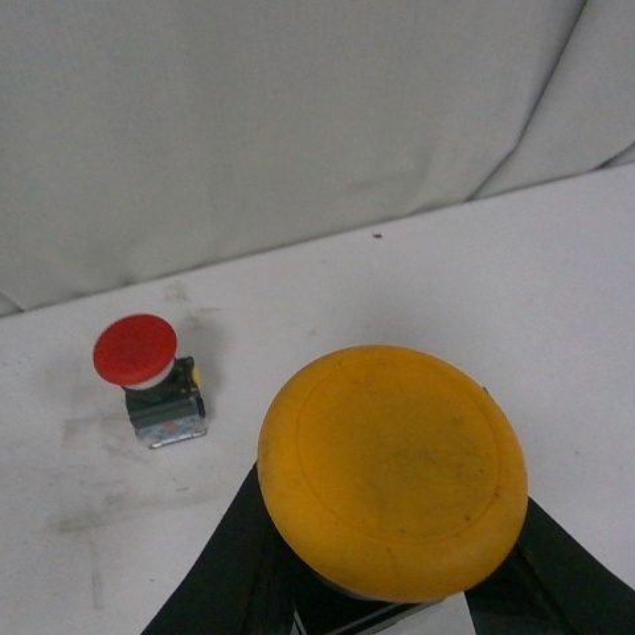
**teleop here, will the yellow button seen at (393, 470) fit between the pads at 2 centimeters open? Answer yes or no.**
no

